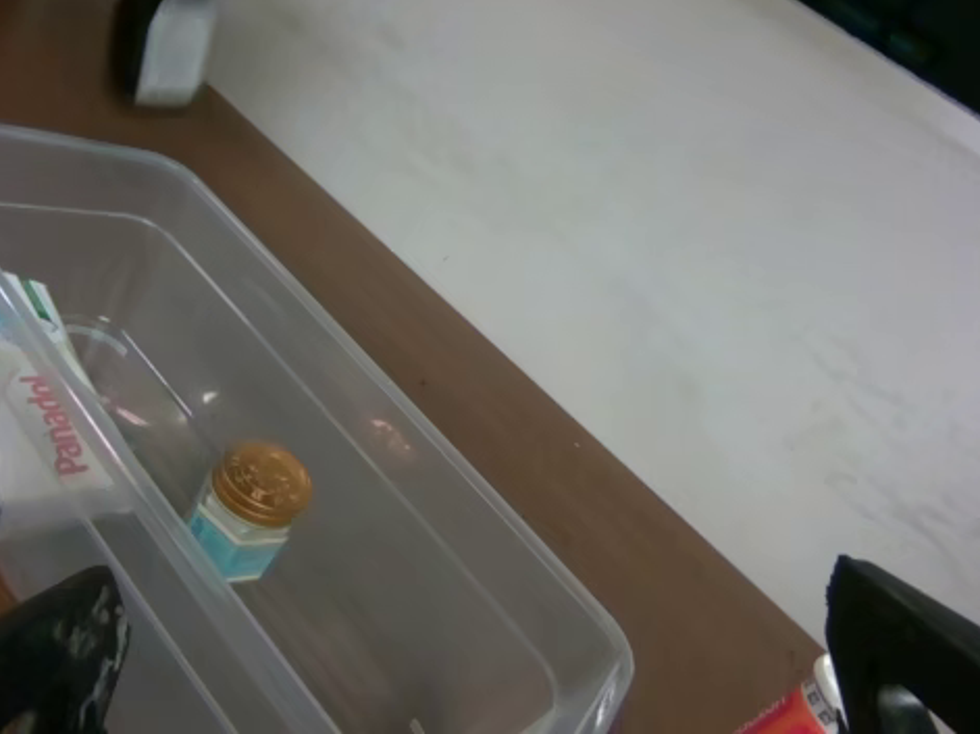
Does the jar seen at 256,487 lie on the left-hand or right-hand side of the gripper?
left
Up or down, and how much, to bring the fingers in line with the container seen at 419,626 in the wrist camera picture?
down: 161 mm
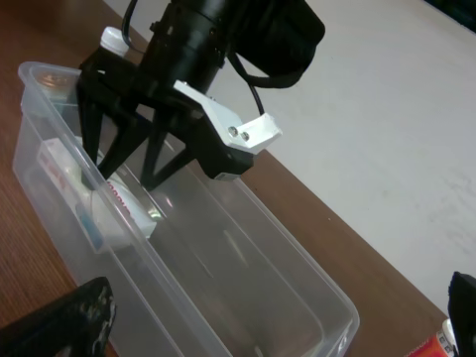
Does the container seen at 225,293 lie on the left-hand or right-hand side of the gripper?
left
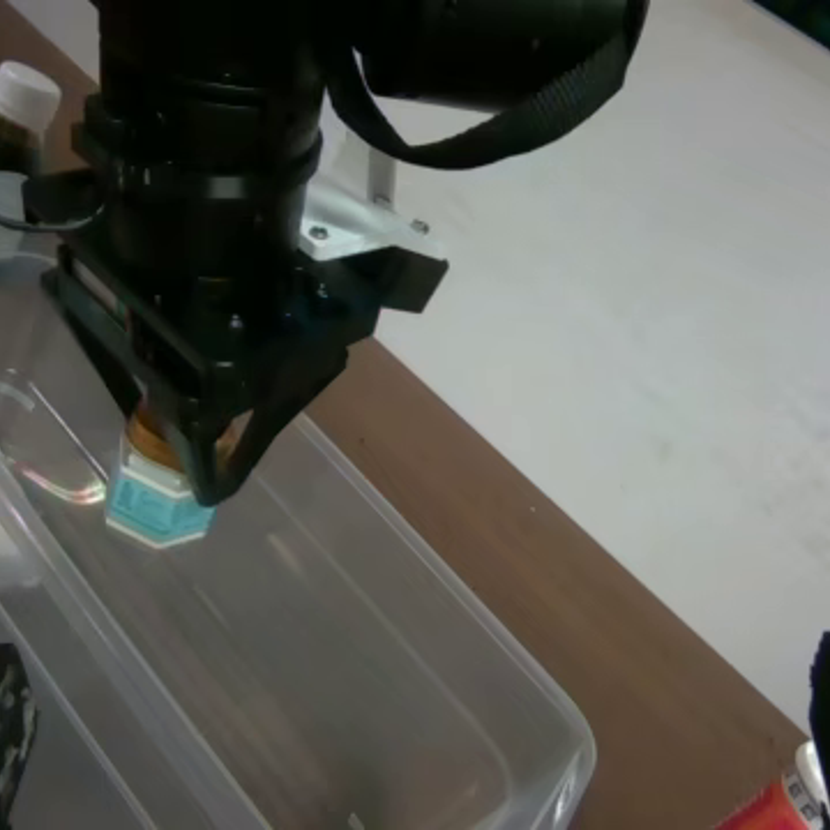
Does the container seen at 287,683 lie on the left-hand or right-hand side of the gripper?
left
